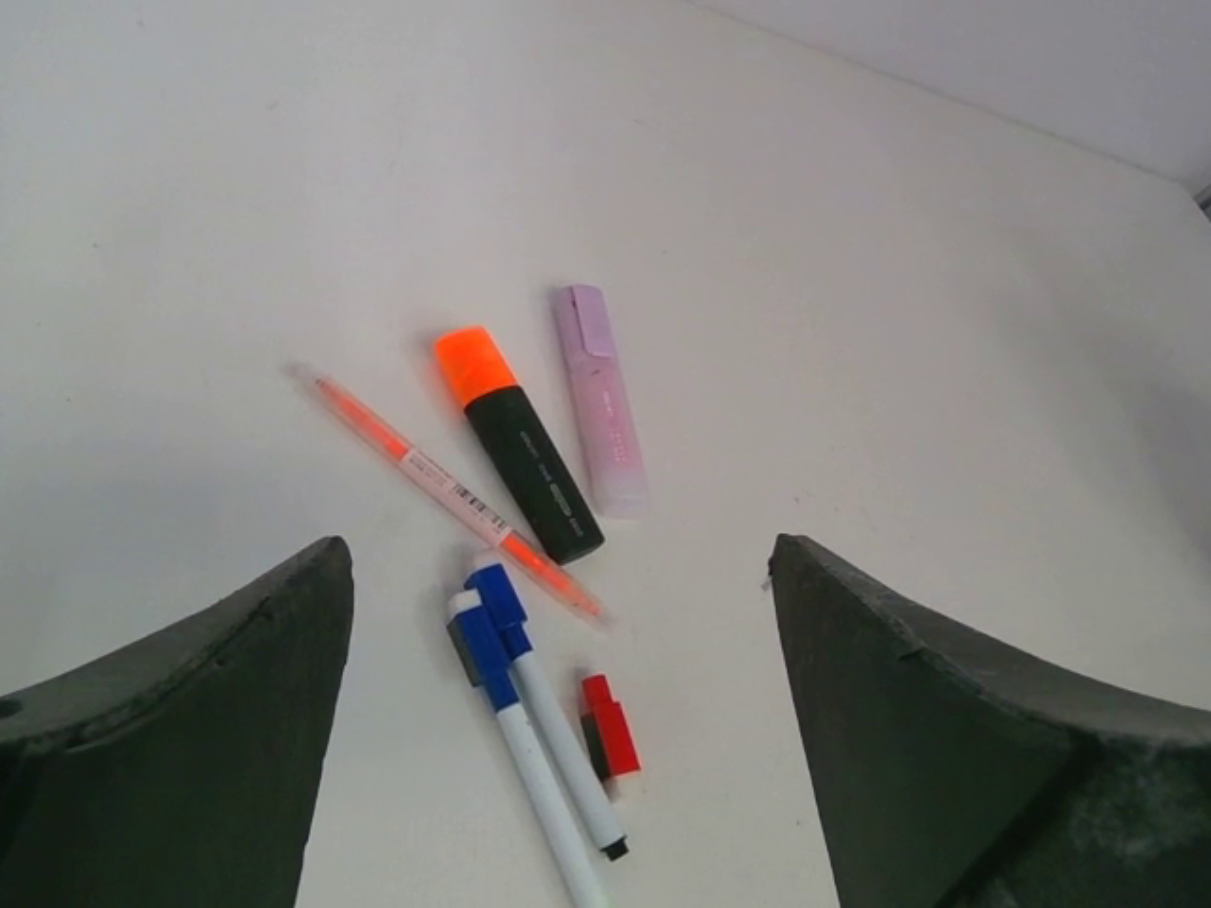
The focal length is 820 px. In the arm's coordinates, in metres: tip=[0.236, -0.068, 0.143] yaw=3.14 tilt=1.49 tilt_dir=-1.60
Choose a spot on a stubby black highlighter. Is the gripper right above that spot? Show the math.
Stubby black highlighter: pixel (494, 401)
Where the gripper would land: (401, 749)
Offset right in the image ~ 0.018 m
Offset up in the image ~ 0.132 m
Image right, in the arm's axes = (cos(yaw), sin(yaw)) = (cos(3.14), sin(3.14)) = (-1.000, 0.002)
Image up, in the arm's axes = (-sin(yaw), cos(yaw)) = (-0.002, -1.000)
Move = offset right * image right + offset up * image up = 0.018 * (-1.000, 0.002) + 0.132 * (-0.002, -1.000) = (-0.018, -0.132) m
Goal = tip + move = (0.236, -0.068) + (-0.018, -0.132) = (0.218, -0.200) m
Distance to move = sqrt((-0.018)**2 + (-0.132)**2) = 0.133 m
Lined up (within 0.02 m)? 0.133 >= 0.02, so no
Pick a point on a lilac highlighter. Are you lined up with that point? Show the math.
Lilac highlighter: pixel (606, 424)
Where the gripper would land: (401, 749)
Offset right in the image ~ 0.070 m
Offset up in the image ~ 0.139 m
Image right, in the arm's axes = (cos(yaw), sin(yaw)) = (cos(3.14), sin(3.14)) = (-1.000, 0.002)
Image up, in the arm's axes = (-sin(yaw), cos(yaw)) = (-0.002, -1.000)
Move = offset right * image right + offset up * image up = 0.070 * (-1.000, 0.002) + 0.139 * (-0.002, -1.000) = (-0.070, -0.139) m
Goal = tip + move = (0.236, -0.068) + (-0.070, -0.139) = (0.166, -0.207) m
Distance to move = sqrt((-0.070)**2 + (-0.139)**2) = 0.156 m
Lined up (within 0.02 m)? 0.156 >= 0.02, so no
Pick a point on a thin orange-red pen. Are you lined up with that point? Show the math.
Thin orange-red pen: pixel (366, 424)
Where the gripper would land: (401, 749)
Offset right in the image ~ -0.028 m
Offset up in the image ~ 0.116 m
Image right, in the arm's axes = (cos(yaw), sin(yaw)) = (cos(3.14), sin(3.14)) = (-1.000, 0.002)
Image up, in the arm's axes = (-sin(yaw), cos(yaw)) = (-0.002, -1.000)
Move = offset right * image right + offset up * image up = -0.028 * (-1.000, 0.002) + 0.116 * (-0.002, -1.000) = (0.028, -0.116) m
Goal = tip + move = (0.236, -0.068) + (0.028, -0.116) = (0.264, -0.184) m
Distance to move = sqrt(0.028**2 + (-0.116)**2) = 0.119 m
Lined up (within 0.02 m)? 0.119 >= 0.02, so no
